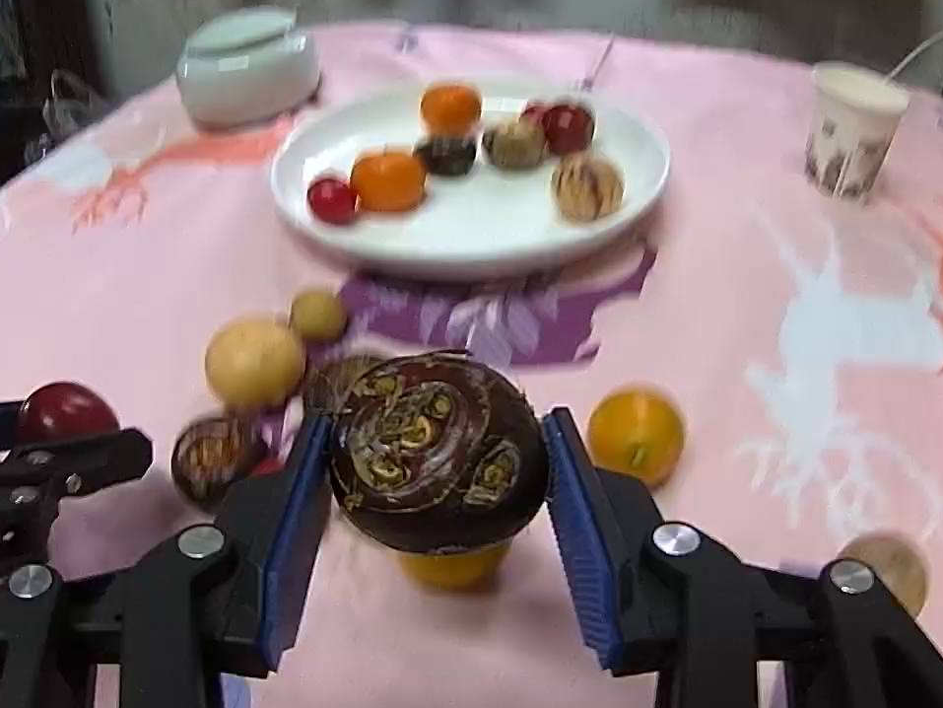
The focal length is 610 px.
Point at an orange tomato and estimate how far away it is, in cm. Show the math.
Location: (391, 181)
Endpoints: (350, 181), (425, 181)
Apparent size = 425 - 350 = 75 px
True size ≈ 4.5 cm
Depth = focal length · true size / apparent size = 610 · 4.5 / 75 = 36.6 cm
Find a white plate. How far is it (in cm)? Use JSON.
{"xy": [496, 222], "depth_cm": 36.0}
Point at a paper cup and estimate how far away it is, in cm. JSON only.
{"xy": [856, 115], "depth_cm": 30.6}
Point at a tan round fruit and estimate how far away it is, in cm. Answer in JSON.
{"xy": [254, 360], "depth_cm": 25.0}
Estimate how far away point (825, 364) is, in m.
0.25
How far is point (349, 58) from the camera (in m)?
0.61
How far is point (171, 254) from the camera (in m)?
0.36
